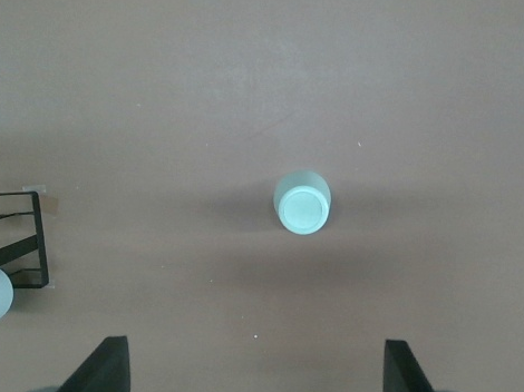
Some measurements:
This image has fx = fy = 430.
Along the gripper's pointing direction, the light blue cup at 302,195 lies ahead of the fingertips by 0.323 metres.
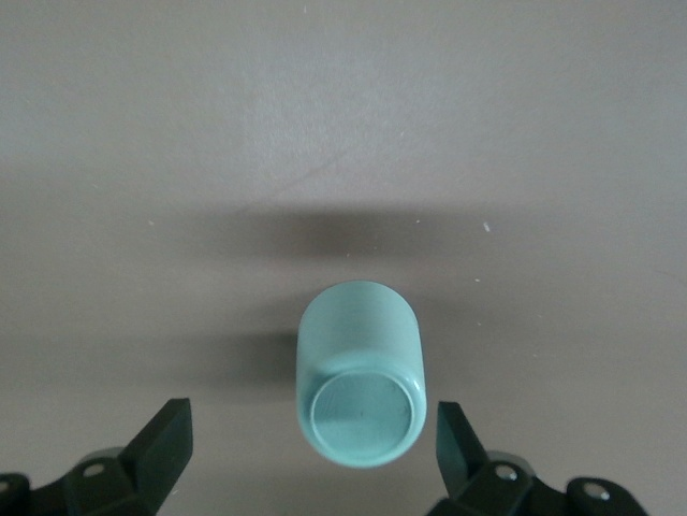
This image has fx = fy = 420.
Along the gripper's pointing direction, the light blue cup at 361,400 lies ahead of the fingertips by 0.011 metres.
